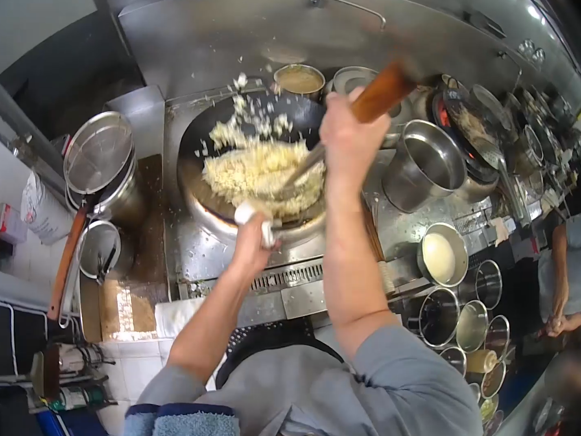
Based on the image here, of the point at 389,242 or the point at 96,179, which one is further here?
the point at 389,242

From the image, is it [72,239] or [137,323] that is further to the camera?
[137,323]

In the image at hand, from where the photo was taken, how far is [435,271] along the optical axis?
0.591 metres

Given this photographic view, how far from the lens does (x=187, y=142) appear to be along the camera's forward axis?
58.9cm

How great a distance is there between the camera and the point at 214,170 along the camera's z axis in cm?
57.0

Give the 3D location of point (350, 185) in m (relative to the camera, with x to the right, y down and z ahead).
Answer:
(0.068, -0.036, 0.275)

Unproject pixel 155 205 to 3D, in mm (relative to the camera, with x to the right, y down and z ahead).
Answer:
(-396, -38, 658)

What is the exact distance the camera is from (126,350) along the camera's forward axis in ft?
3.394

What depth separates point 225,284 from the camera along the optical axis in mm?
395

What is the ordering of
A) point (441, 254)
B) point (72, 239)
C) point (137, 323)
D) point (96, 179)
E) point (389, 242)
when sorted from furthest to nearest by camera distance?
point (389, 242) → point (441, 254) → point (137, 323) → point (96, 179) → point (72, 239)

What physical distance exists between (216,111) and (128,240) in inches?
18.11

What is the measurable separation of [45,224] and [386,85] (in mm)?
1823

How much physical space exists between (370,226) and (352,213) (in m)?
0.430

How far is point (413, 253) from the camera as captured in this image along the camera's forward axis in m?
0.722

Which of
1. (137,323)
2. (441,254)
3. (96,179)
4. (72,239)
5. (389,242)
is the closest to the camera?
(72,239)

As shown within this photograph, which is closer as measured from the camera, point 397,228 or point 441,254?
point 441,254

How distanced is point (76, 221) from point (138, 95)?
25.62 inches

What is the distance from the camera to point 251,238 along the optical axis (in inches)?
16.40

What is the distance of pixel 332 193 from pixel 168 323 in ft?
1.718

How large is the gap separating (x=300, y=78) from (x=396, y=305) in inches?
34.66

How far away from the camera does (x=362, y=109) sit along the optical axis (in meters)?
0.215

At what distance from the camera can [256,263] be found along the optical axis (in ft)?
1.407

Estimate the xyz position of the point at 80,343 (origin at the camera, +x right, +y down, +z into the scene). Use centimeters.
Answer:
(-120.6, 75.7, 94.2)
